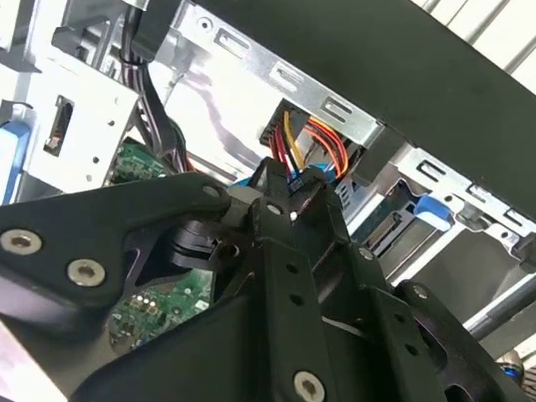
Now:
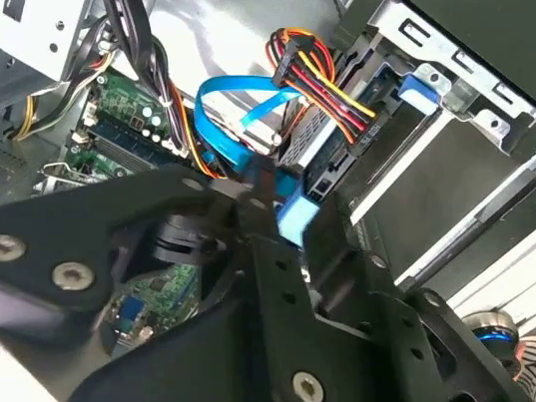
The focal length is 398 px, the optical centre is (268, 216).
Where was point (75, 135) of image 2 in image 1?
hidden
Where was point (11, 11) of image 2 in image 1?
[50, 148]
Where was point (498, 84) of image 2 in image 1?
[509, 210]
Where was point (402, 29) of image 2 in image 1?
[420, 168]
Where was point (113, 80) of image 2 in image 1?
[129, 148]
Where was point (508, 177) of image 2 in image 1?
[517, 281]
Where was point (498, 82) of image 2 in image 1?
[509, 208]
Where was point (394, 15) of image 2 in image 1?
[412, 157]
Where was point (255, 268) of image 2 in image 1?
on the gripper
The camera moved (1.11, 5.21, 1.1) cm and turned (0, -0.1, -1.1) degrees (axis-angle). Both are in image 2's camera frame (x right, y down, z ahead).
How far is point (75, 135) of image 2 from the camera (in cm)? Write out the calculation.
In image 1: hidden, so can't triangulate
Estimated depth ≈ 32.6 cm
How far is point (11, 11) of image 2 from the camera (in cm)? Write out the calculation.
In image 1: (50, 148)
Lens distortion: small
Corrected for the turn = (50, 148) rotated by (0, 0.1, 1.1) degrees = (52, 144)
Disparity in y = 144 - 11 = 133 px
Pixels from centre = 144 - 216 = -72 px
Depth = (focal length · move down - pixels from centre · move ahead) / disparity = (398 · 5.21 - (-72) · 1.1) / 133 = (2073.58 - (-79.2)) / 133 = 2152.78 / 133 = 16.2 cm
